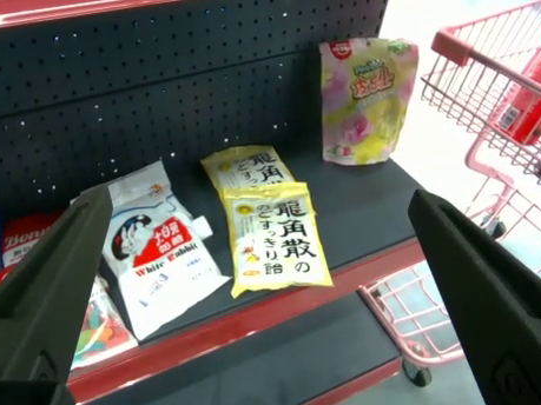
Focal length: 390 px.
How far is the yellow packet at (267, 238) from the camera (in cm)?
55.0
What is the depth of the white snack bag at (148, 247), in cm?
50.6
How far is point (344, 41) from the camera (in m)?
0.60
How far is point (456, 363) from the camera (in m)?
0.96
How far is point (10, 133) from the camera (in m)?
0.52
